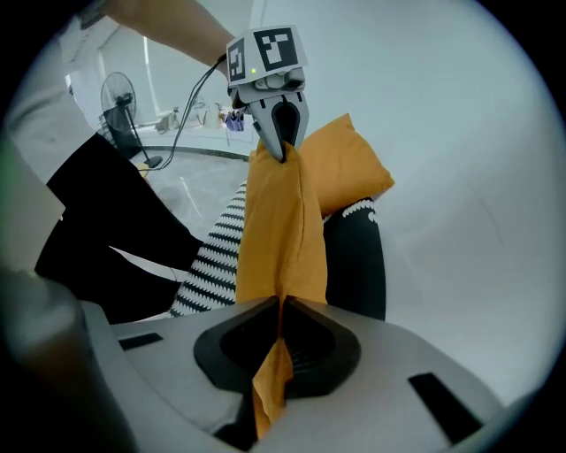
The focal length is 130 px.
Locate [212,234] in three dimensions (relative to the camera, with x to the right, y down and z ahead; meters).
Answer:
(-0.347, 0.016, 0.621)

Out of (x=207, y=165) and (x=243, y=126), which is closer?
(x=243, y=126)

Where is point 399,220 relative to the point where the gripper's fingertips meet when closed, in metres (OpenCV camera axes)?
(0.375, -0.085, 0.233)

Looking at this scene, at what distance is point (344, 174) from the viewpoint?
1.671 ft

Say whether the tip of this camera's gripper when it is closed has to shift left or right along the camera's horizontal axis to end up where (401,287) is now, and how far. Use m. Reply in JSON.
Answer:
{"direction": "right", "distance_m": 0.322}

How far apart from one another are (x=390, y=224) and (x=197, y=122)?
2.132m

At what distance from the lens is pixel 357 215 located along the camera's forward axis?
501 millimetres

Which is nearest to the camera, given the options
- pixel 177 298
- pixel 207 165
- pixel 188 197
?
pixel 177 298

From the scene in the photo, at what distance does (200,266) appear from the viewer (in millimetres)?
534

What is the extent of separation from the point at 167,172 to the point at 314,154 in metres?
1.832

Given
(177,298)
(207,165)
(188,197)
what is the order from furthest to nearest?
(207,165), (188,197), (177,298)

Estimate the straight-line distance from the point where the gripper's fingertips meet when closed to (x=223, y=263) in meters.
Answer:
0.524

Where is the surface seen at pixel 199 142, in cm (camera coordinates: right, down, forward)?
(-112.4, -120.8, 144.2)

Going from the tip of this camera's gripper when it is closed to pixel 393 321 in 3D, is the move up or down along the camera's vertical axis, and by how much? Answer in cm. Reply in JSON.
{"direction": "down", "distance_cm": 18.3}

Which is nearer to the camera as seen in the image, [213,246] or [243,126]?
[213,246]

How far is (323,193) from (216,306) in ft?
2.221

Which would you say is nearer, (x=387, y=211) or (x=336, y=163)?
(x=387, y=211)

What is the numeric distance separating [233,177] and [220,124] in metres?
0.738

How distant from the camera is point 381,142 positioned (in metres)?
0.489

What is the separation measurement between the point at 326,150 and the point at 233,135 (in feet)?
4.201

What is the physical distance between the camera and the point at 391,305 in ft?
0.906

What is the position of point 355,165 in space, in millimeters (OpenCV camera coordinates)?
(303, -274, 481)

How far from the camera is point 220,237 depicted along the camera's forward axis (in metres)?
0.617

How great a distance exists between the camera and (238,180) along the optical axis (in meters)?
1.378

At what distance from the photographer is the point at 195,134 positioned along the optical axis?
1364 mm

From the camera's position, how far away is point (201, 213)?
1127 mm

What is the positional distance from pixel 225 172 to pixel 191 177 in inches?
16.70
